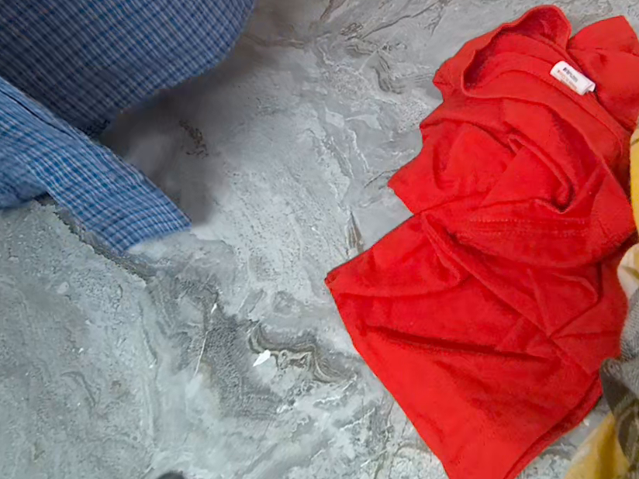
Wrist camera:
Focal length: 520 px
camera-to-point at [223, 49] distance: 459 millimeters.
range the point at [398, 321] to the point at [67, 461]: 235 millimeters.
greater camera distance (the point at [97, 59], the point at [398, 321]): The point at [97, 59].
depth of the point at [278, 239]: 411 millimeters.
